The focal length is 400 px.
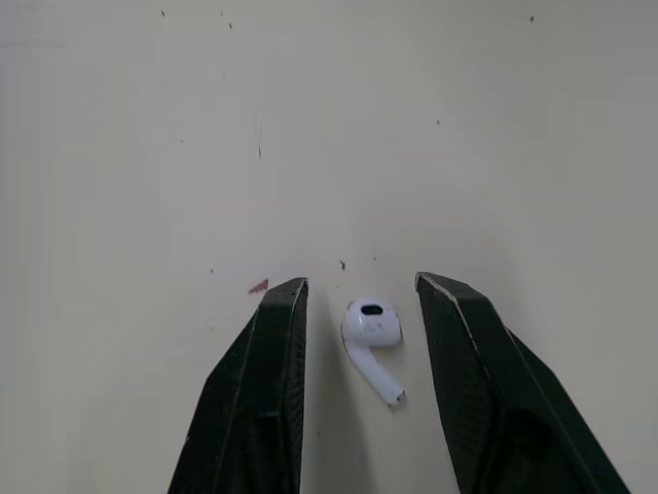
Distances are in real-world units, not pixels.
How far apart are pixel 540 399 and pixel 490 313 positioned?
0.02 m

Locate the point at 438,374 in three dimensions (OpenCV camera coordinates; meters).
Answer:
(0.023, 0.027, 0.086)

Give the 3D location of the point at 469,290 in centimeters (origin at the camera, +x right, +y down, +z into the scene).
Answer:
(2.8, 0.9, 8.1)

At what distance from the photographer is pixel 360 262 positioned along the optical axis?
4.55 inches

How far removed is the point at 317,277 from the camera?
11.5 cm

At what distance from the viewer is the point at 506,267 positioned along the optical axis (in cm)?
11.6

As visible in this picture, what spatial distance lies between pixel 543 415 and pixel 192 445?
0.05 m

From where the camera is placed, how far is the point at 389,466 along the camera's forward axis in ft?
0.32

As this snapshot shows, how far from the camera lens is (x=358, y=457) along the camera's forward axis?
9.8 centimetres

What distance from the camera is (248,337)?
0.07 metres

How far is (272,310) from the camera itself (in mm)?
77

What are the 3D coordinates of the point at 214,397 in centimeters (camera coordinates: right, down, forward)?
(-1.9, 2.4, 6.4)

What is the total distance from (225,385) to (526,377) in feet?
0.16

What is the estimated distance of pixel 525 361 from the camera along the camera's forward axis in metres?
0.07

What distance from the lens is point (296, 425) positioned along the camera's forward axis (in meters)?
0.07

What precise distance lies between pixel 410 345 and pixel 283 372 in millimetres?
49
